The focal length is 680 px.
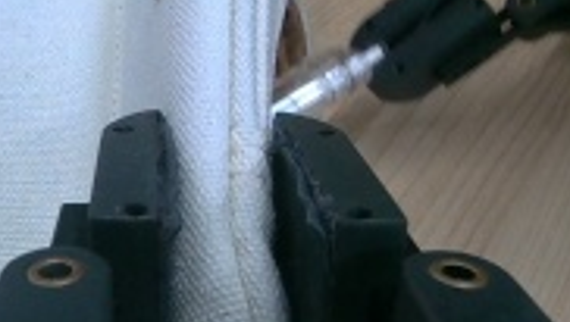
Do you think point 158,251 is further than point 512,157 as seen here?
No

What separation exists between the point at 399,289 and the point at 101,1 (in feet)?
0.50

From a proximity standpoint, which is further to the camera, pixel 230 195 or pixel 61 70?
pixel 61 70

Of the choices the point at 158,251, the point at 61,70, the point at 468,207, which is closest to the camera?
the point at 158,251

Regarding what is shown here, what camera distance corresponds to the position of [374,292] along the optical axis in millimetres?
85

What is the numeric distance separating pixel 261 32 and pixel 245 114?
2.1 centimetres

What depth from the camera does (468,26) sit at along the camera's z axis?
0.20 m

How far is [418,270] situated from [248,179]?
0.03 m

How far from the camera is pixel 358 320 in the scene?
8.6cm

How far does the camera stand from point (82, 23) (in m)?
0.20

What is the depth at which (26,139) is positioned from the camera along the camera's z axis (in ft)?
0.58

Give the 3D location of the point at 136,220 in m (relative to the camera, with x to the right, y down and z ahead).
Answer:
(-0.018, 0.007, 0.080)

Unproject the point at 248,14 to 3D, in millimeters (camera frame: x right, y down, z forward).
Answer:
(-7, -27, 128)

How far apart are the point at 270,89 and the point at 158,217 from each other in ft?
0.16

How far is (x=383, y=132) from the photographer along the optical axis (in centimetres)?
23.7

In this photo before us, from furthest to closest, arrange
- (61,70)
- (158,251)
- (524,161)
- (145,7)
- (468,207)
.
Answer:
(524,161)
(468,207)
(61,70)
(145,7)
(158,251)

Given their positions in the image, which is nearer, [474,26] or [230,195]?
[230,195]

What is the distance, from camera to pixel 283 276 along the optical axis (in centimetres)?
9.8

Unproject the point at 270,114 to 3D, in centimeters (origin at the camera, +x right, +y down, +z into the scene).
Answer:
(-0.3, -0.8, 11.9)

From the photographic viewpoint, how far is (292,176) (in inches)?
3.85

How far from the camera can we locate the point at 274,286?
0.318ft

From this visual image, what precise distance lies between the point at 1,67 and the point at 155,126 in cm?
9.9
